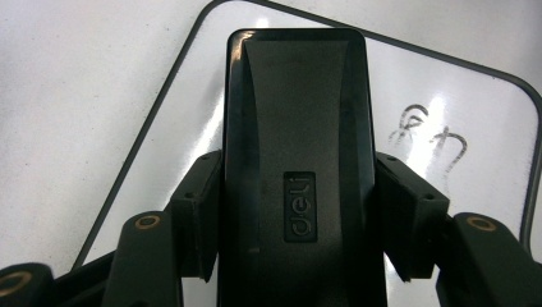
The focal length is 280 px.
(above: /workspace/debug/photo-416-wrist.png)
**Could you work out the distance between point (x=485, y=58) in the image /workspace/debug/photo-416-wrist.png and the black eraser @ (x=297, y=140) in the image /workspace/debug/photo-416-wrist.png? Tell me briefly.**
approx 111 millimeters

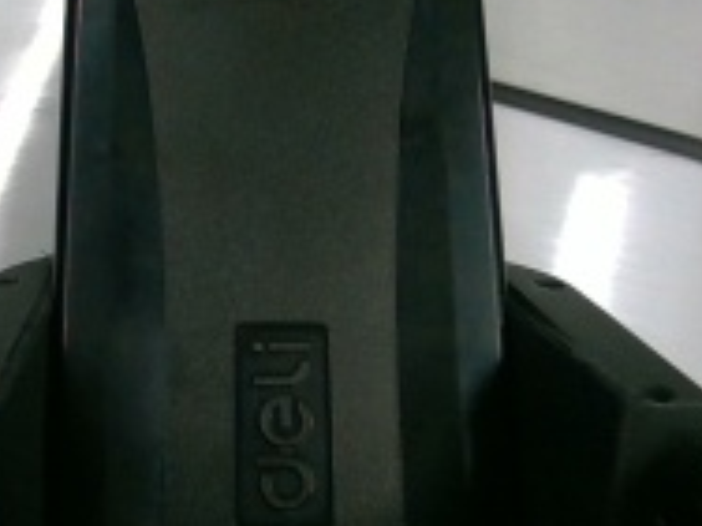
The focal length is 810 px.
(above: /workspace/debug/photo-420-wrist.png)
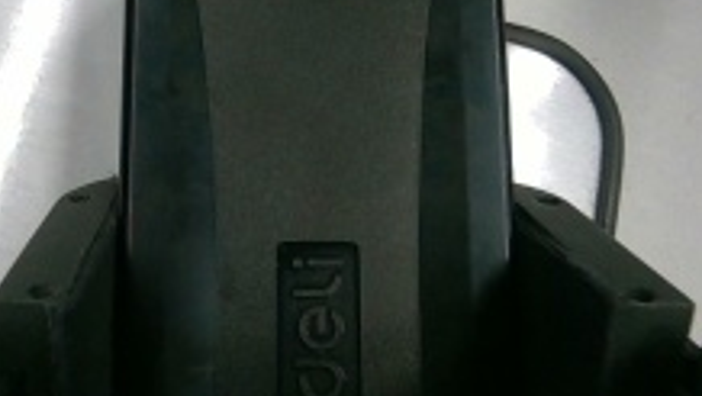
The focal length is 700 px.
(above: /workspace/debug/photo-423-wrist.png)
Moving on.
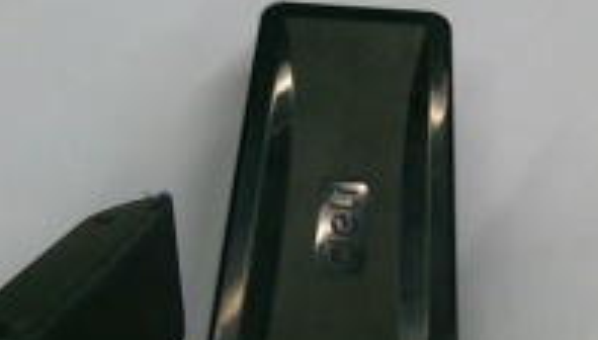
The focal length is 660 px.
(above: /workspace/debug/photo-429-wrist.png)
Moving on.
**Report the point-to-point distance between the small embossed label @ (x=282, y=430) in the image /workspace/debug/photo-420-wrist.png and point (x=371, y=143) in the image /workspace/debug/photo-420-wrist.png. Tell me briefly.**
roughly 30 millimeters

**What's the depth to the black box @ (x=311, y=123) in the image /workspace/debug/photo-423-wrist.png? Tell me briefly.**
About 80 millimeters.

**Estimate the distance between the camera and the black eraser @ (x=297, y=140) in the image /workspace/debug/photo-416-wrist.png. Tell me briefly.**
81 millimeters, roughly.

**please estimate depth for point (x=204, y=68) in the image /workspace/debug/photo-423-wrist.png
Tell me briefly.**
About 79 millimeters from the camera.

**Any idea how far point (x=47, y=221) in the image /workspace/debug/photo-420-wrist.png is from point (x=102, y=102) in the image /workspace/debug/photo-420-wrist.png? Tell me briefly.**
Straight line: 42 millimeters.

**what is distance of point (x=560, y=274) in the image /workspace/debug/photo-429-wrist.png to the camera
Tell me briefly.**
Estimated at 162 millimeters.

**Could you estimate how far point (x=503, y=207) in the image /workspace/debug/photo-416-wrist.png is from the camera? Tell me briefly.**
About 110 millimeters.

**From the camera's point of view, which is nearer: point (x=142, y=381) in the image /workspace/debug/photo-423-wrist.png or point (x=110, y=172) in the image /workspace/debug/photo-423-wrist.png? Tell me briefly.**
Going with point (x=142, y=381) in the image /workspace/debug/photo-423-wrist.png.

